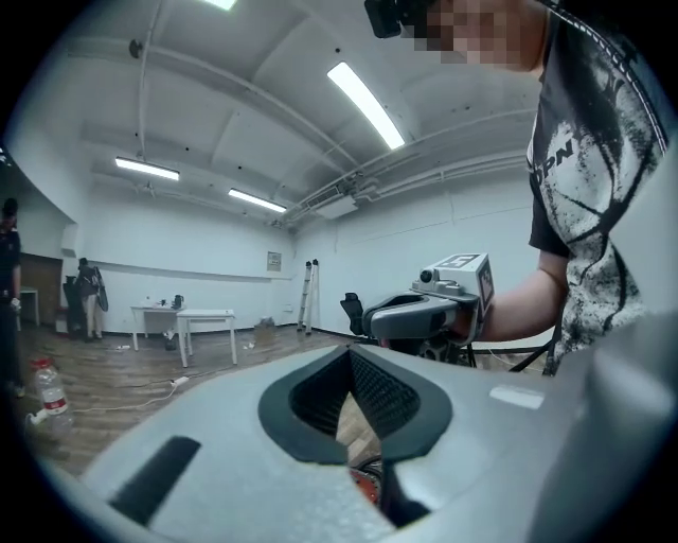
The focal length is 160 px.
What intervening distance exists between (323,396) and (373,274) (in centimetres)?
325.4

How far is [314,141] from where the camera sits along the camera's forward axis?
2.249 metres

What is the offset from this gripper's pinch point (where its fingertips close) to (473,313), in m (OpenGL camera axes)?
(0.134, 0.005, -0.036)

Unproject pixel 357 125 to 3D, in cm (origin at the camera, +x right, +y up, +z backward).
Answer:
(20.3, 221.2, -197.5)

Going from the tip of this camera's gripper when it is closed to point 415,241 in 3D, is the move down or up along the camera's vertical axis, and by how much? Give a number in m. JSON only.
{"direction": "up", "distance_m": 0.563}

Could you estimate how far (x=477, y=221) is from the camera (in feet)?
6.755

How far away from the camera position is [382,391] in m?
0.069

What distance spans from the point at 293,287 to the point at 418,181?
4.503 m

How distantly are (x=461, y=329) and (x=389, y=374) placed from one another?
0.144 m

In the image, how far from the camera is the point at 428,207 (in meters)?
2.604

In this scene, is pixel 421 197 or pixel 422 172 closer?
pixel 422 172

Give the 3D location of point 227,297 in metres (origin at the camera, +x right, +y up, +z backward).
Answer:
(-3.101, -0.745, -3.675)

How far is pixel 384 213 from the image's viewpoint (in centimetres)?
321.0

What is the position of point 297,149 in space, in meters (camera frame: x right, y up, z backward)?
(-0.838, 2.145, -2.404)

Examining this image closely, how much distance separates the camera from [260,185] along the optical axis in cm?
326.3

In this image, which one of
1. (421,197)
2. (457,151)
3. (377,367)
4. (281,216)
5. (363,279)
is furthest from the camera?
(281,216)

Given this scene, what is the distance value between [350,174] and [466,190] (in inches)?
82.29

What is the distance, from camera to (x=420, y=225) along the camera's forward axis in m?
2.700

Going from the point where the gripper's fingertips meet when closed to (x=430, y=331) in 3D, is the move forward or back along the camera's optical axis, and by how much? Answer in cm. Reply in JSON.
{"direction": "forward", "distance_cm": 3.3}

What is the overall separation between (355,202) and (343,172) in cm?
66.6

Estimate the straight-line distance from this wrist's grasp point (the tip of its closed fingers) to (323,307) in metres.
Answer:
4.179

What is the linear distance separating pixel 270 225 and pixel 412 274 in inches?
170.54

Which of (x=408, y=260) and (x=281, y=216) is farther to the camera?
(x=281, y=216)

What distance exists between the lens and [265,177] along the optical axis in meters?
3.035

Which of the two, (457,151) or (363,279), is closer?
(457,151)

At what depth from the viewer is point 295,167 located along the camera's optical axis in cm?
282.9

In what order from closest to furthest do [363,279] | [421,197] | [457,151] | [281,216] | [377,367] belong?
[377,367], [457,151], [421,197], [363,279], [281,216]
